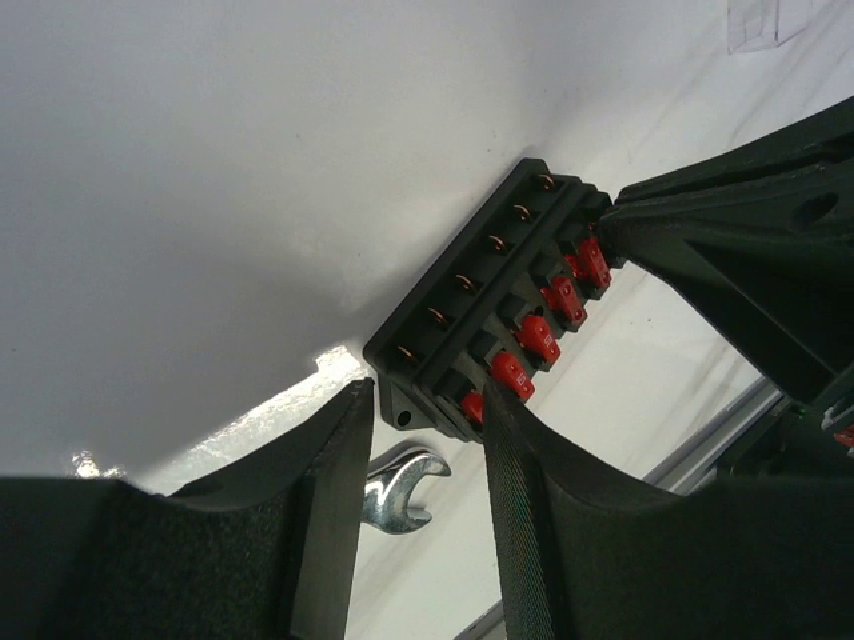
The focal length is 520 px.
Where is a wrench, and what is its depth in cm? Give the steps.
Position in the image: (390, 486)
Edges: (384, 531), (421, 447)
Size in pixels = √((421 − 384)² + (531 − 447)²) = 92 px
True size ≈ 3.3 cm
Depth = focal length × true size / size in pixels = 520 × 3.3 / 92 = 18.7 cm
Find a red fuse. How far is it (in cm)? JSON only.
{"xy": [509, 370], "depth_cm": 15.2}
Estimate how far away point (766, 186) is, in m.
0.112
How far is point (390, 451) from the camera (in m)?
0.183
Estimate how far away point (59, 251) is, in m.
0.111
